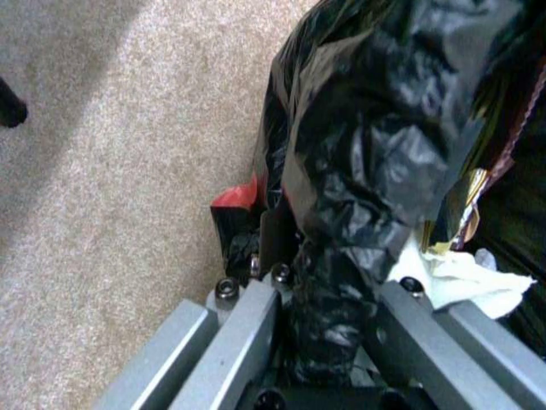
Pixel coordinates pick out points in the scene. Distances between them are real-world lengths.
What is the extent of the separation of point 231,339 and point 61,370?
0.874ft

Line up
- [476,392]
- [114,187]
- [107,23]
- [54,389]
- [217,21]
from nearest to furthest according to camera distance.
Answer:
1. [476,392]
2. [54,389]
3. [114,187]
4. [107,23]
5. [217,21]

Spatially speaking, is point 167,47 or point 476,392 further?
point 167,47

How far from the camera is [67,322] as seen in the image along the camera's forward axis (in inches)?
10.20

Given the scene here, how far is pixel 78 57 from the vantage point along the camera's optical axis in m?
0.325

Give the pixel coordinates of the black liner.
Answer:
(364, 148)

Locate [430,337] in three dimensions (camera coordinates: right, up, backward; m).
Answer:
(0.042, -0.026, -0.073)

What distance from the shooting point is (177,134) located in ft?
1.091

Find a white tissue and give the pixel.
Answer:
(467, 279)

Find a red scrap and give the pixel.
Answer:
(236, 196)

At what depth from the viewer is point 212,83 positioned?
361 mm

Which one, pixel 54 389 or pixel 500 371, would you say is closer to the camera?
pixel 500 371

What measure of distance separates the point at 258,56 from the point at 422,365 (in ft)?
1.224

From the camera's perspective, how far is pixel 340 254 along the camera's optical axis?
66 millimetres

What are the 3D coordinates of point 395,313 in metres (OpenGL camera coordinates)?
(0.036, -0.024, -0.081)

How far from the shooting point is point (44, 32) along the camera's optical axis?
0.321 metres

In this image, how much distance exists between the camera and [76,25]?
334mm

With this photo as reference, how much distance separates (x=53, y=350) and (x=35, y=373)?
0.017 m

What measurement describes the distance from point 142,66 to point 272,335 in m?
0.343

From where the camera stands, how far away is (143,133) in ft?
1.058
